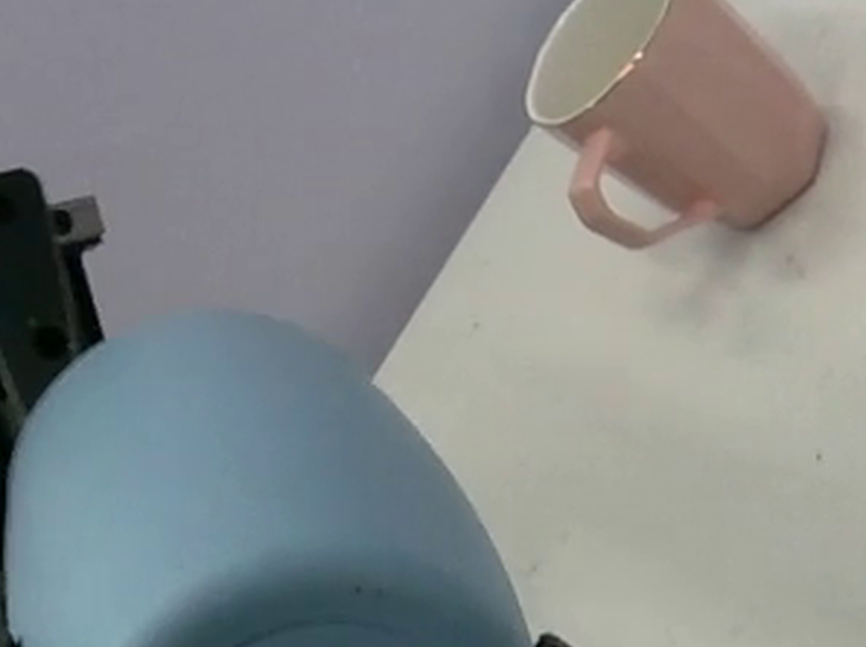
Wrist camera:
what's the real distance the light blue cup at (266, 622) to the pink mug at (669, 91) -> roughly 407 mm
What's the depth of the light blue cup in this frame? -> roughly 113 mm
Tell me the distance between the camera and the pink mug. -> roughly 448 mm
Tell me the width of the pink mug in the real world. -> roughly 125 mm
